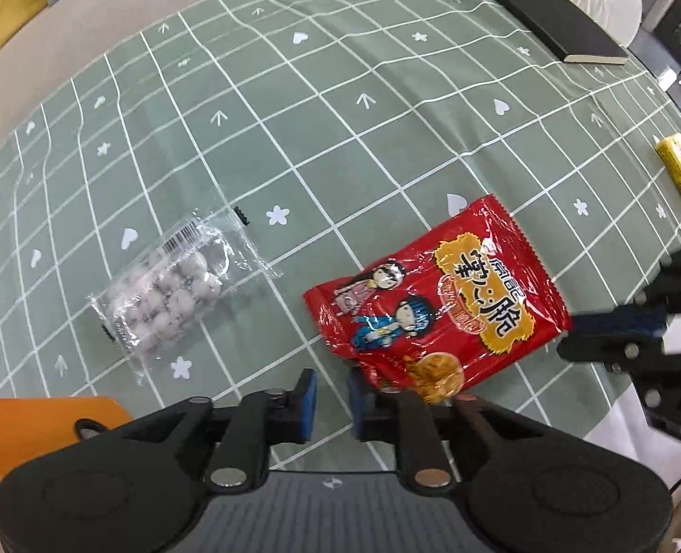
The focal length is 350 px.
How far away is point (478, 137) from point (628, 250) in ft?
0.446

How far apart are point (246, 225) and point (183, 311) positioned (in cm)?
6.0

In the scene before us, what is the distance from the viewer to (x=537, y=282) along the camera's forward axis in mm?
147

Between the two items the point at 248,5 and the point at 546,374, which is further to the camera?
the point at 248,5

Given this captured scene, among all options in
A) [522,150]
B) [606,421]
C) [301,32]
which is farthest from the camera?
[301,32]

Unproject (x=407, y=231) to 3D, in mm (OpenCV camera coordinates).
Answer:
(37, -25, 189)

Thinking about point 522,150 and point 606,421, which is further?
point 522,150

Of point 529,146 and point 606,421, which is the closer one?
point 606,421

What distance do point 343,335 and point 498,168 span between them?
14.7 centimetres

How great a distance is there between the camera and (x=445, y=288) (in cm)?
14.9

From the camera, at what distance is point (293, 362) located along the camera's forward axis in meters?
0.172

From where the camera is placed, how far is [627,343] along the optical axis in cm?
11.7

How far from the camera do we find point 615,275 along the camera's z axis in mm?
180

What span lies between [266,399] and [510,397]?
0.453ft

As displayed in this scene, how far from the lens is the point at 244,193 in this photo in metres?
0.198

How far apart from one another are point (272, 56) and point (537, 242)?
23.2cm

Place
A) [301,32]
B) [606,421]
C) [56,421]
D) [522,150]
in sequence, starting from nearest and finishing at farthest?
[56,421], [606,421], [522,150], [301,32]

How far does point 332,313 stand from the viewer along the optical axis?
15.5 centimetres

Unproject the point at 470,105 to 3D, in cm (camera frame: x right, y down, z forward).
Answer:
(9.2, -12.1, 21.2)

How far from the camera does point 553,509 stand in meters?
0.044

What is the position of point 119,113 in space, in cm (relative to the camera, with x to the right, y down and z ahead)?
(-18.4, -14.0, 22.6)

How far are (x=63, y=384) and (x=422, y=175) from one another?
0.269m

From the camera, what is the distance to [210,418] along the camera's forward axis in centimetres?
8.2
